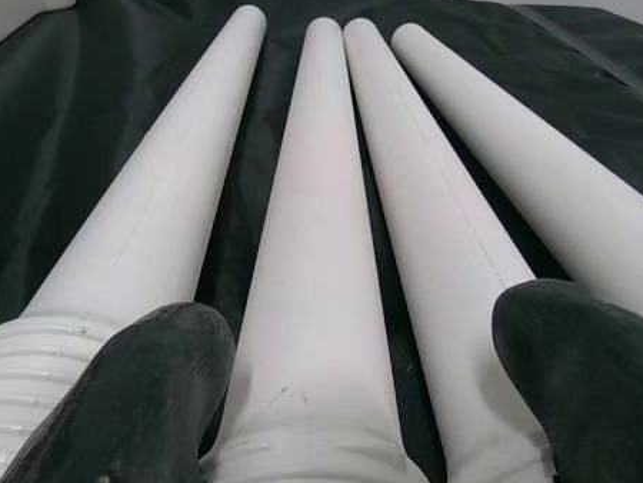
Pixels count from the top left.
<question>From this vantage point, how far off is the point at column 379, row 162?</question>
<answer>8.9 inches, roughly.</answer>
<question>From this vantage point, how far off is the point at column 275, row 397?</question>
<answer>4.3 inches, roughly.</answer>
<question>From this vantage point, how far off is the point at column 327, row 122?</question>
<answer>9.2 inches, roughly.</answer>
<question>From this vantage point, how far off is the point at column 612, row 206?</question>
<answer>7.0 inches, roughly.</answer>
